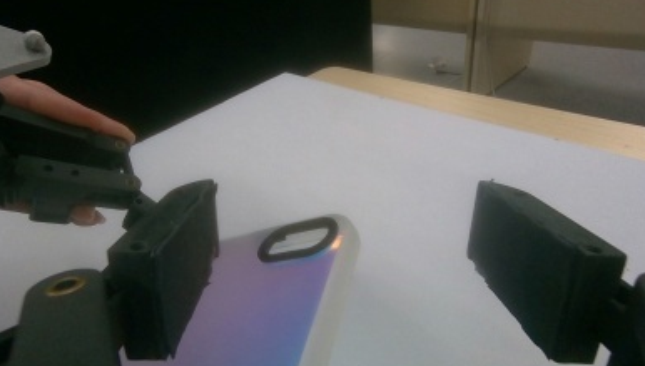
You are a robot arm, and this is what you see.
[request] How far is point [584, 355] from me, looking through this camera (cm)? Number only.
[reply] 7.3
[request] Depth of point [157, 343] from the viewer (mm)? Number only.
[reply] 66
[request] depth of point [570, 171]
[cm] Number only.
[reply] 30.5
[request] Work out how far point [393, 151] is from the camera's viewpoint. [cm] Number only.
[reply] 36.4
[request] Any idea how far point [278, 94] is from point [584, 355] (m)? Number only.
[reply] 0.492
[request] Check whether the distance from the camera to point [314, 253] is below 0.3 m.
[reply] yes
